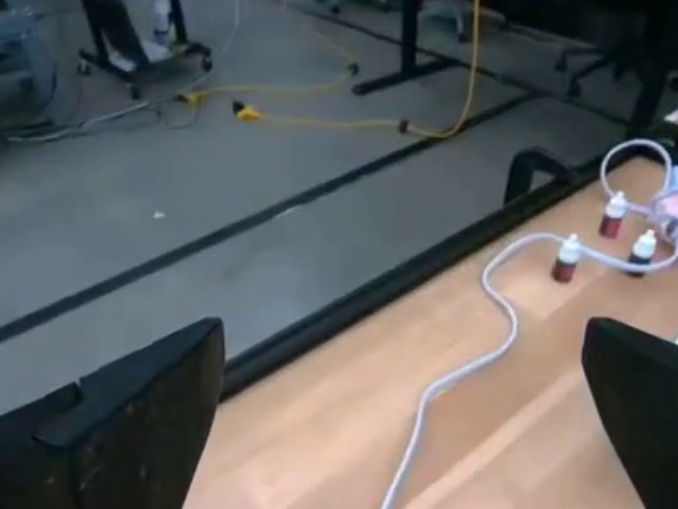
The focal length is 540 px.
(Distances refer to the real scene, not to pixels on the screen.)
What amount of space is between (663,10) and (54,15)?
3.762 meters

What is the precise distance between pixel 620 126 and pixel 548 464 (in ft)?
8.245

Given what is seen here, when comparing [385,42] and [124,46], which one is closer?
[124,46]

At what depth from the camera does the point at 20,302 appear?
5.413 feet

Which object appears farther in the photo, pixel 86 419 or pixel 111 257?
pixel 111 257

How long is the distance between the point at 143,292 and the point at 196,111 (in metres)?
1.303

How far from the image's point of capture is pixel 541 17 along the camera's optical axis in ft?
10.551

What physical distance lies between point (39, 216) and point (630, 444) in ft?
7.342

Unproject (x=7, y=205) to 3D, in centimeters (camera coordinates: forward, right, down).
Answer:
(206.0, -126.1, -18.7)

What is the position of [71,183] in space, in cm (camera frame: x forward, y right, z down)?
(217.4, -107.3, -28.5)

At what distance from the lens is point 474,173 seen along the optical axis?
219.8 centimetres

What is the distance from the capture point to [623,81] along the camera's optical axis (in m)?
2.906

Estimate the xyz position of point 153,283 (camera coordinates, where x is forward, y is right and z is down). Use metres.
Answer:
(1.707, -0.584, 0.092)

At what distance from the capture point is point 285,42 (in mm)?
3408

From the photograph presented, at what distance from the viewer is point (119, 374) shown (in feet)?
0.262

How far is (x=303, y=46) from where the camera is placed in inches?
132.97

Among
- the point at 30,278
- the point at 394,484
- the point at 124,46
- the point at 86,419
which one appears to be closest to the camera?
the point at 86,419

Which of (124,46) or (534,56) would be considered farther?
(534,56)

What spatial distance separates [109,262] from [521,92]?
217.3 cm

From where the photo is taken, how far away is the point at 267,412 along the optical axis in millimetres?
410

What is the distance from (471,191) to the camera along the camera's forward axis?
2099 millimetres

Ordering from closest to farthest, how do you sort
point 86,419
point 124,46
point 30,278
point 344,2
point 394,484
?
1. point 86,419
2. point 394,484
3. point 30,278
4. point 124,46
5. point 344,2

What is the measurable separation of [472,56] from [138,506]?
347.4 centimetres
